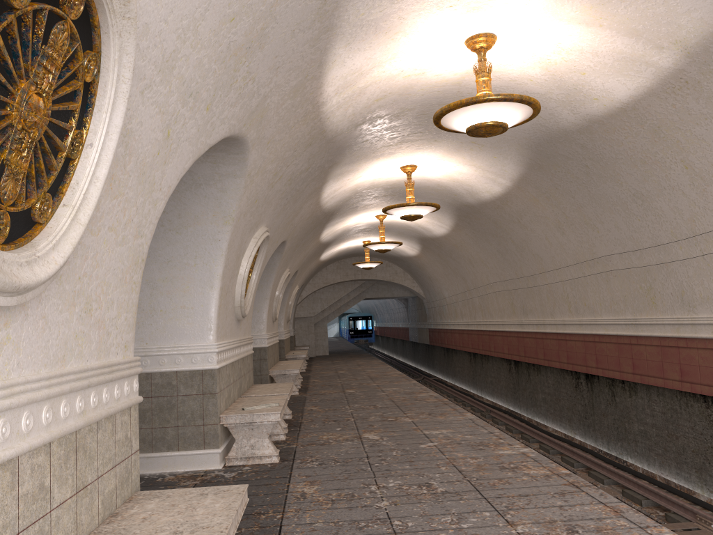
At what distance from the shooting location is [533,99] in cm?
553

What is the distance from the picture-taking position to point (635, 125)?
22.1 feet

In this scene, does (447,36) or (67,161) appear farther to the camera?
(447,36)

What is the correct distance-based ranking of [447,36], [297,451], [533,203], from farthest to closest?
1. [533,203]
2. [297,451]
3. [447,36]

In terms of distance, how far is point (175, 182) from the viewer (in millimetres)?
3761

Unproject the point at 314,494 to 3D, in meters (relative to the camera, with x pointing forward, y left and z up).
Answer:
(4.96, 0.34, -1.83)

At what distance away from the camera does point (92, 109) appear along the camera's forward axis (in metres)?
2.37

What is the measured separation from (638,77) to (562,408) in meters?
7.67

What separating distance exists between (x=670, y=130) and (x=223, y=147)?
4577mm

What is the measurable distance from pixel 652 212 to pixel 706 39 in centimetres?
296

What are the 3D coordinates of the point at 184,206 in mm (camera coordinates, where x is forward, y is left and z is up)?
(5802, 1619, 572)

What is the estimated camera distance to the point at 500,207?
11.7 m

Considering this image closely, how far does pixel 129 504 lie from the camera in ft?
10.2

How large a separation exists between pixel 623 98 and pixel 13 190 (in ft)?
20.2

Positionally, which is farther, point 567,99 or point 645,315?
point 645,315

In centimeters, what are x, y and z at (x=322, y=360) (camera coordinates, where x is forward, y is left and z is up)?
(2328, 130, -350)

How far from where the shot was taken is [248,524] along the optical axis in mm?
4289

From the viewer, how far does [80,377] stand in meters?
2.63

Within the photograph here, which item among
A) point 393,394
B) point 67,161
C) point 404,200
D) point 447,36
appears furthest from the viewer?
point 404,200

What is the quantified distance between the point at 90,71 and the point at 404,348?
32.5m

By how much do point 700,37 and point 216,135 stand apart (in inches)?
159

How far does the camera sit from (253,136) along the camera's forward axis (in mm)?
5047

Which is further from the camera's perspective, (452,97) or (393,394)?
(393,394)
